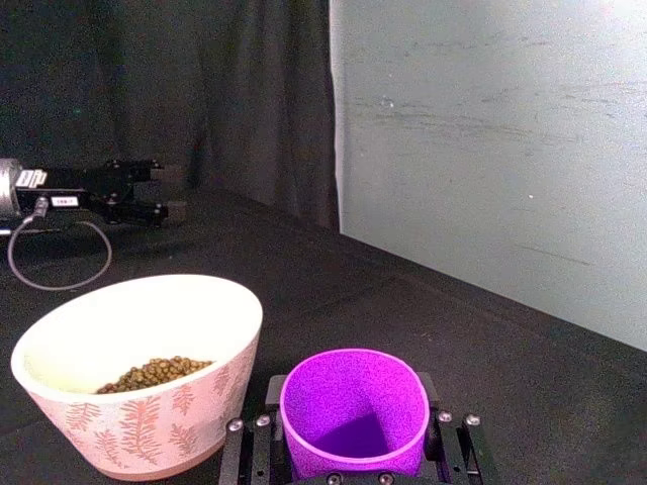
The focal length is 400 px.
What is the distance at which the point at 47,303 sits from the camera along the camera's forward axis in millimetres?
414

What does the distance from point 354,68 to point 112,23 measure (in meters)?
0.490

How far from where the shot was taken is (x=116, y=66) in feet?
2.500

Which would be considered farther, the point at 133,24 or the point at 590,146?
the point at 133,24

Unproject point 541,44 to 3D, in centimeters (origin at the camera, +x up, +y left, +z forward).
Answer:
(29.9, -32.9, 59.4)

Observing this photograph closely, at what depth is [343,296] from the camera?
424 mm

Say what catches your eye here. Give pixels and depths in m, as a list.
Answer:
- purple cup [353, 409]: 0.163 m

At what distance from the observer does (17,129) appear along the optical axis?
2.354 feet

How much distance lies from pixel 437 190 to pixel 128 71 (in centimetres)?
65.3

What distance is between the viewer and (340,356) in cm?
15.8

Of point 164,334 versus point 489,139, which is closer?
point 164,334

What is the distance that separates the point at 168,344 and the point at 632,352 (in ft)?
1.236

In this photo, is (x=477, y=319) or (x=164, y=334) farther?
(x=477, y=319)

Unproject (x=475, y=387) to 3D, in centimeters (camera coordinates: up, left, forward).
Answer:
(-10.8, -11.4, 29.5)

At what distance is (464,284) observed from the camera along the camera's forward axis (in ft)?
1.443

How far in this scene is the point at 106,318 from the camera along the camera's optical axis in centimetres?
27.5

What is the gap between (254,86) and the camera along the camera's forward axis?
89.8 centimetres

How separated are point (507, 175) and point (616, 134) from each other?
163 millimetres
